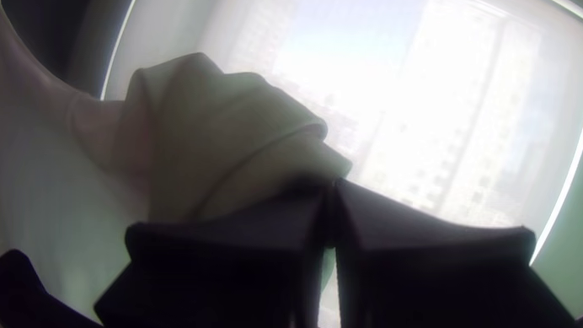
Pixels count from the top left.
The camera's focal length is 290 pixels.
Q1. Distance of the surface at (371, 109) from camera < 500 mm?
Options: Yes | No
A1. No

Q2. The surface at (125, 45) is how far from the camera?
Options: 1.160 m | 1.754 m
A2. 1.160 m

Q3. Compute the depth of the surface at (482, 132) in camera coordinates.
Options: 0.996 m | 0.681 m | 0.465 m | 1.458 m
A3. 0.681 m

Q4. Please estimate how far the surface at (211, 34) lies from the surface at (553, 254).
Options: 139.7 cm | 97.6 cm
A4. 139.7 cm

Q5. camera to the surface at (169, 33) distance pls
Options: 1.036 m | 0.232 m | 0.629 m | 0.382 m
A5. 1.036 m

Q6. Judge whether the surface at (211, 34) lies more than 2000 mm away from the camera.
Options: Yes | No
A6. No

